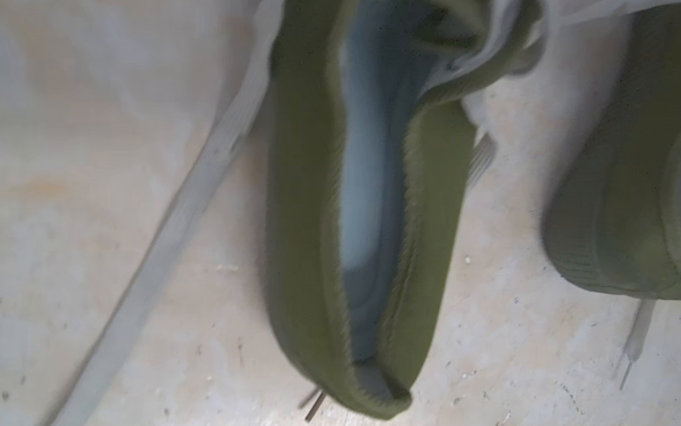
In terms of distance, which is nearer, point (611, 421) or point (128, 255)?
point (128, 255)

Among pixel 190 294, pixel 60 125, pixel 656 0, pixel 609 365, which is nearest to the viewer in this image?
pixel 60 125

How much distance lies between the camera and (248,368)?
0.197 metres

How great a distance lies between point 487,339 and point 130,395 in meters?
0.191

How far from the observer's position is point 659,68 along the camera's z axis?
0.792 feet

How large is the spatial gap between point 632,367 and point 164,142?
1.091ft

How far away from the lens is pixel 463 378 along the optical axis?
0.254 metres

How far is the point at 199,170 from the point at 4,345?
9.4cm

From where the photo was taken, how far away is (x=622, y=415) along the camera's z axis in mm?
322

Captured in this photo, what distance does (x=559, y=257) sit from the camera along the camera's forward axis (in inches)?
10.08

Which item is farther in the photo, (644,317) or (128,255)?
(644,317)

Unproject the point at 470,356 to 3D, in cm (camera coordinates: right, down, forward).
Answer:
(7.3, 7.8, 25.4)

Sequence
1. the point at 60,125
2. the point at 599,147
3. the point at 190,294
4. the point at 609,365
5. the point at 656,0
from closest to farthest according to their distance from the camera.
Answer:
1. the point at 60,125
2. the point at 190,294
3. the point at 656,0
4. the point at 599,147
5. the point at 609,365

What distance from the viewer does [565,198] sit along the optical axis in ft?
0.840

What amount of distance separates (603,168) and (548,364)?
119 millimetres

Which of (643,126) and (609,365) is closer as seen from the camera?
(643,126)

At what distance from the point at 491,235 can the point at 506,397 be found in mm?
96

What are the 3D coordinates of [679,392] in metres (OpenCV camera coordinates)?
(0.259, 0.130, 0.350)

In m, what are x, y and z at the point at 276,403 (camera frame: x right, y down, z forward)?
(-0.031, 0.086, 0.205)

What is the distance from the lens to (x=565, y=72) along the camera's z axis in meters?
0.261

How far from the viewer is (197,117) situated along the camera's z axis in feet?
0.585

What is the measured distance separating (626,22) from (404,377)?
240mm

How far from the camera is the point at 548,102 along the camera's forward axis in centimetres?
25.9
